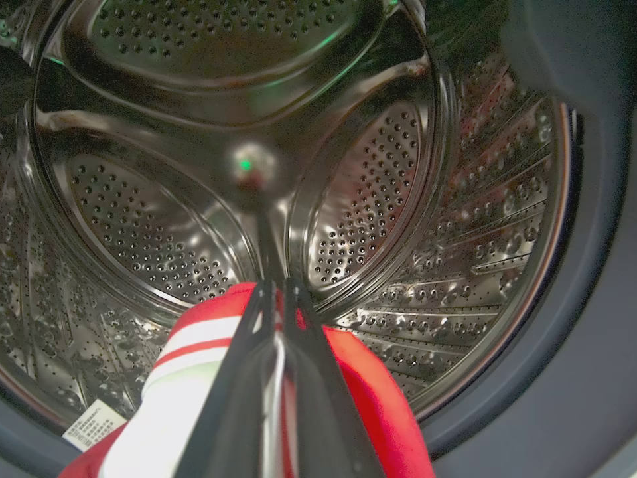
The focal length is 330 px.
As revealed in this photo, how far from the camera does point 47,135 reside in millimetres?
274

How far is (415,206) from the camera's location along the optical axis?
418 mm

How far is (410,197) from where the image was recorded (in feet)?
1.36

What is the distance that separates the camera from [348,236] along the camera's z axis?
433mm

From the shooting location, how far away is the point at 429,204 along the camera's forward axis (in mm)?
406

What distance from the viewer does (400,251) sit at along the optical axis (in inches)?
17.22

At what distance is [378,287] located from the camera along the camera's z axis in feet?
1.48
